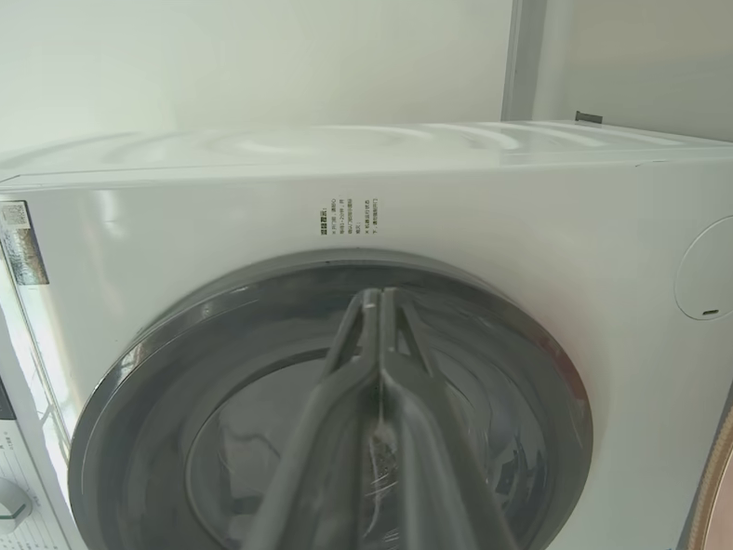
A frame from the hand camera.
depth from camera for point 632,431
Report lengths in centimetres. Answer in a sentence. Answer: The camera is separated from point 632,431 by 49.1 cm.
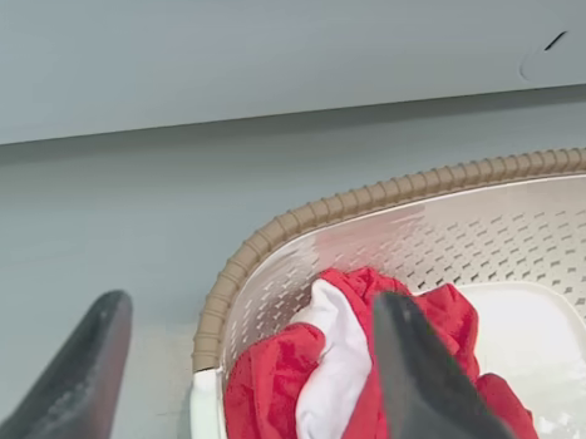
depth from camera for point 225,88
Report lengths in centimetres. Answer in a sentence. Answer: The camera is separated from point 225,88 by 37.4 cm.
